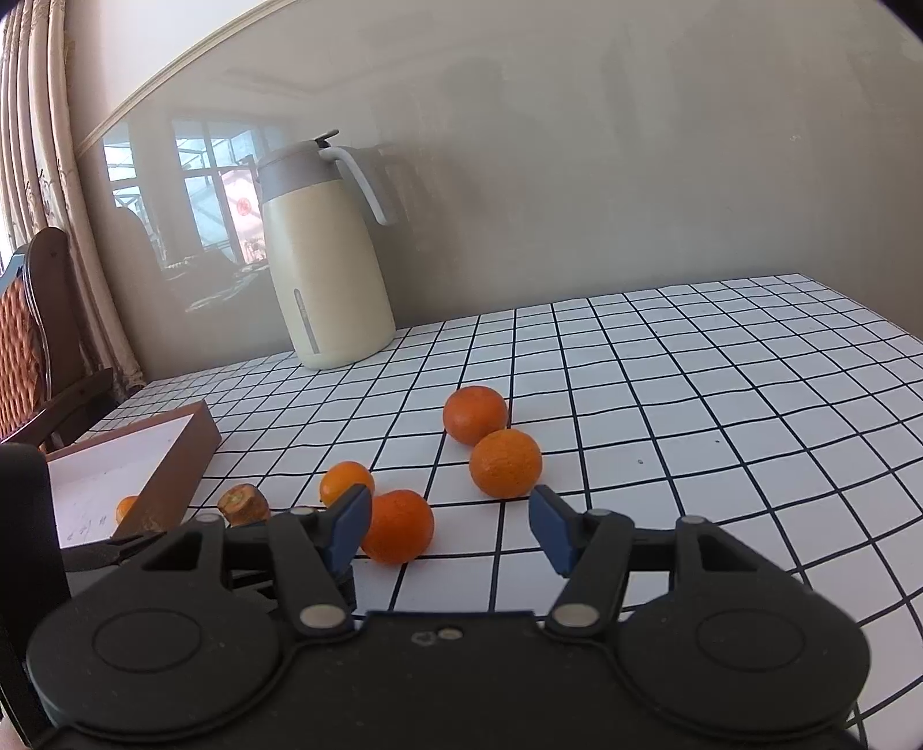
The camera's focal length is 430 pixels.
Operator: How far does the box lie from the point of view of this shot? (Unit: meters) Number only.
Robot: 0.370
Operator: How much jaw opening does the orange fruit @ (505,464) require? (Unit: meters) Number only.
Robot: 0.039
